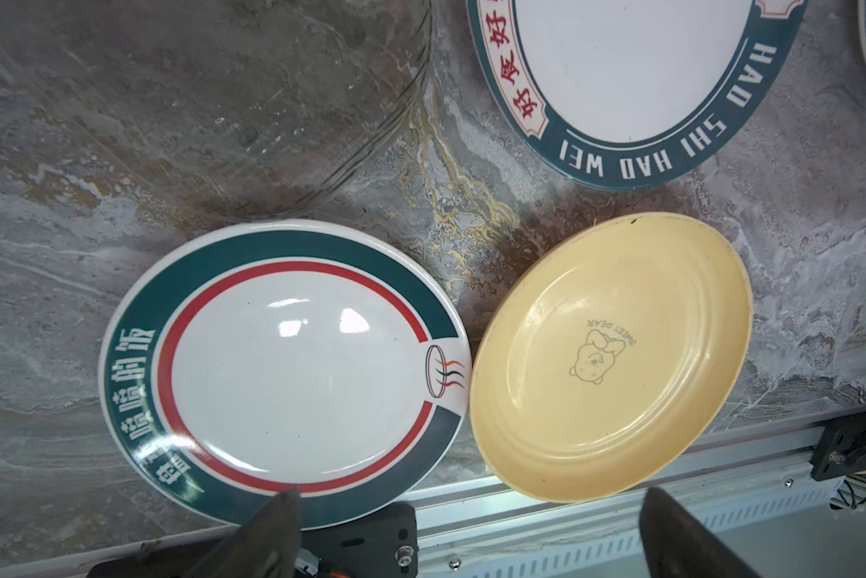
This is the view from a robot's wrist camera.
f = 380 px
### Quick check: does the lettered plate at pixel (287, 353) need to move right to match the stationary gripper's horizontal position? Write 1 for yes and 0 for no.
1

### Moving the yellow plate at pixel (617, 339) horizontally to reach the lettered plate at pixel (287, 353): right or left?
left

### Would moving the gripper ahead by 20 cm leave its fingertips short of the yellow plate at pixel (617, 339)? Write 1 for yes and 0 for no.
0

